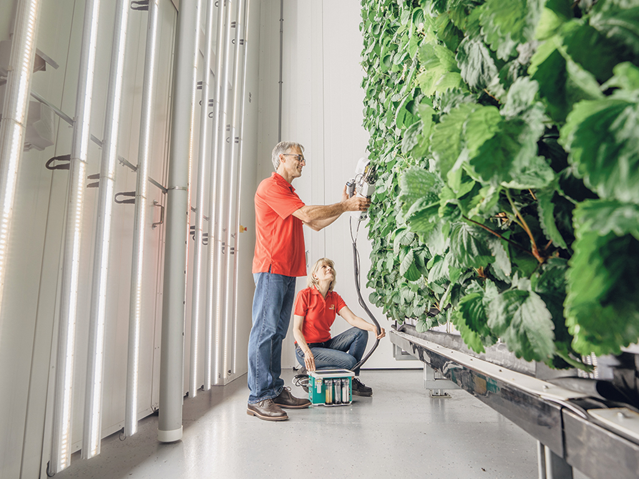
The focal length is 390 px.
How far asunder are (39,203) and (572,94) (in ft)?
5.37

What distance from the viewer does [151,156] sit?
230 cm

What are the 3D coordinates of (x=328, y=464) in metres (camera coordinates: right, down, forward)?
(0.04, 0.91, 1.57)

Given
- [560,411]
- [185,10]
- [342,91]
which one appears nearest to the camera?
[560,411]

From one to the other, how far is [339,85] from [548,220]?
436cm

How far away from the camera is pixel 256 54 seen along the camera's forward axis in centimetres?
433

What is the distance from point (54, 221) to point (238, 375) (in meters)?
2.43

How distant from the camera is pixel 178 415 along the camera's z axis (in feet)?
6.06

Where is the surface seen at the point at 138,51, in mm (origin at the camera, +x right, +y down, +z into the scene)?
(-995, -1038, 2163)

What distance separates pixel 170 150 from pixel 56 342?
3.34 ft

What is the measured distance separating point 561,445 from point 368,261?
11.4 ft

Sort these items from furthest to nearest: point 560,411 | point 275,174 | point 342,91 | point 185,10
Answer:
point 342,91 > point 275,174 > point 185,10 > point 560,411

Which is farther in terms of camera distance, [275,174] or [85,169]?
[275,174]

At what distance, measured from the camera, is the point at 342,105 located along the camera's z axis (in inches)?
173

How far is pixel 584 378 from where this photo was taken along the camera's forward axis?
2.44 ft

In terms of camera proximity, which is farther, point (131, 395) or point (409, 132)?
point (131, 395)

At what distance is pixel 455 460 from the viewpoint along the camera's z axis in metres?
1.56

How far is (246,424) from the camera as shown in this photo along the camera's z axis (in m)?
2.13

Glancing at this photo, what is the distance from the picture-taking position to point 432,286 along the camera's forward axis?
1.17 meters

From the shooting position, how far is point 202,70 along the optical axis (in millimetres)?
2801

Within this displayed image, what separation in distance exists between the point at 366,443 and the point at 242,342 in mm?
2129

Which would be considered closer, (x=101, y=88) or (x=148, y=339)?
(x=101, y=88)

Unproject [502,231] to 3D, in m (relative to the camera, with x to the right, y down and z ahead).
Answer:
(0.29, -0.01, 0.61)
